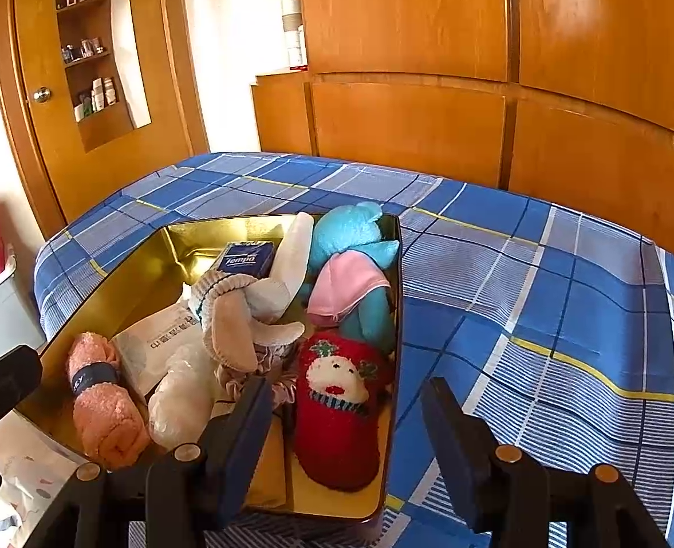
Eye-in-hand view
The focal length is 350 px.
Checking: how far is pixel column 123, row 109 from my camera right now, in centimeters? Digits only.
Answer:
203.5
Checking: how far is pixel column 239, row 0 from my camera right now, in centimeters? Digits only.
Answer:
115.6
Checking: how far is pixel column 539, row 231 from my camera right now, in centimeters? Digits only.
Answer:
37.2
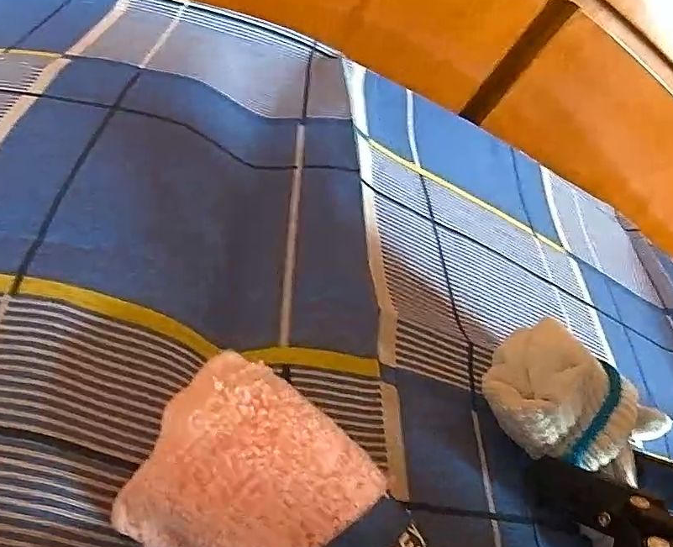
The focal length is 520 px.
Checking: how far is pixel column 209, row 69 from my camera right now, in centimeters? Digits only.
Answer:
27.8
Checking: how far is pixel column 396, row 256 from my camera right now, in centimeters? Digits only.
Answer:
22.7
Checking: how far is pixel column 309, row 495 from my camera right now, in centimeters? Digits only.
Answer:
9.7
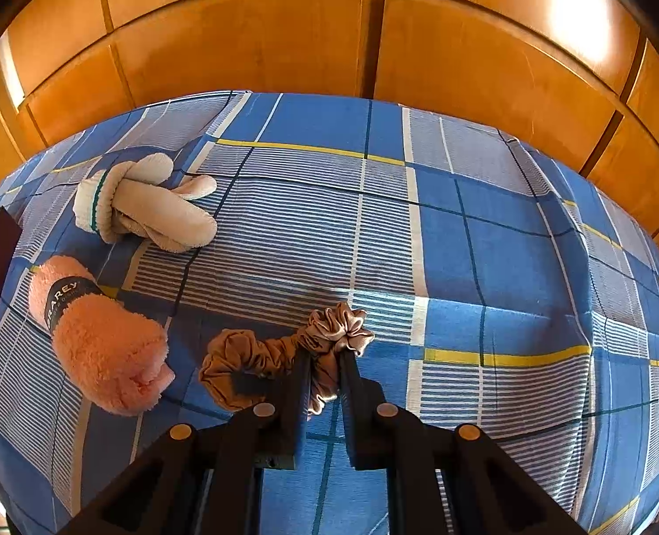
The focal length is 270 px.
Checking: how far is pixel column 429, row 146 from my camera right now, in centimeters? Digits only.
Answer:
22.6
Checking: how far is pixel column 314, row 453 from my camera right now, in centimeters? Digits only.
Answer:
9.9
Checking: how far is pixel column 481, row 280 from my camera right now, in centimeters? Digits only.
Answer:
15.4
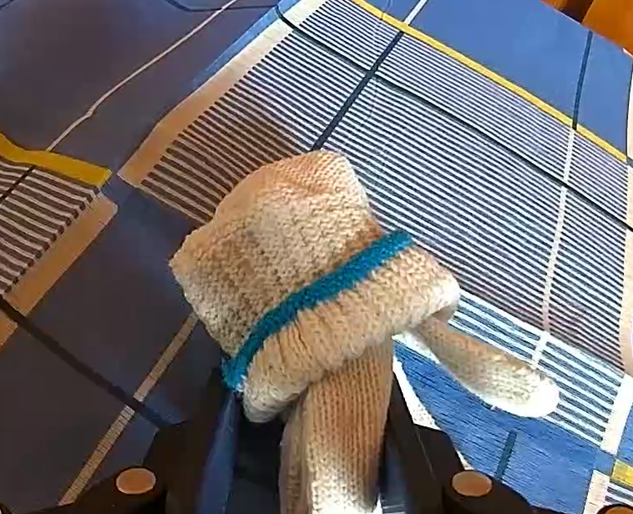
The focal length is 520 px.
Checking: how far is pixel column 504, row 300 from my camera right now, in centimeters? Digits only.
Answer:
15.6
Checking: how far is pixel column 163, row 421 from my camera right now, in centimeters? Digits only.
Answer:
11.6
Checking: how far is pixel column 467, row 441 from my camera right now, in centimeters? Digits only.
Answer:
13.0
